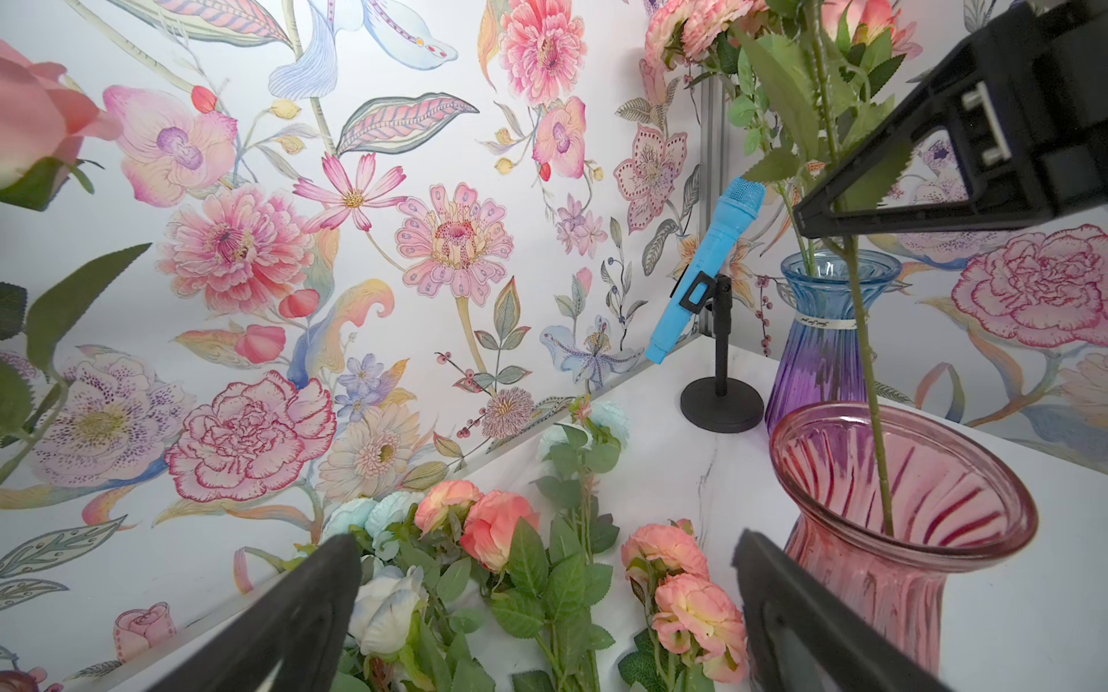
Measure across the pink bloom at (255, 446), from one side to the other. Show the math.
True size ~ 12.7 cm
Edge pixels: (230, 384), (273, 490)
Size in the image = sqrt((273 - 230)**2 + (490 - 384)**2) = 114 px
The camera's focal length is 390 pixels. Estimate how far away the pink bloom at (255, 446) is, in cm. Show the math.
Distance = focal length * true size / size in the image = 390 * 12.7 / 114 = 43.4 cm
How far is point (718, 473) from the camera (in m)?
0.475
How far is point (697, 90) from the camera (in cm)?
64.6
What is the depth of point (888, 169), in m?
0.172
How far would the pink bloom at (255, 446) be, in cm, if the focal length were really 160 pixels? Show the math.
Distance = focal length * true size / size in the image = 160 * 12.7 / 114 = 17.8 cm
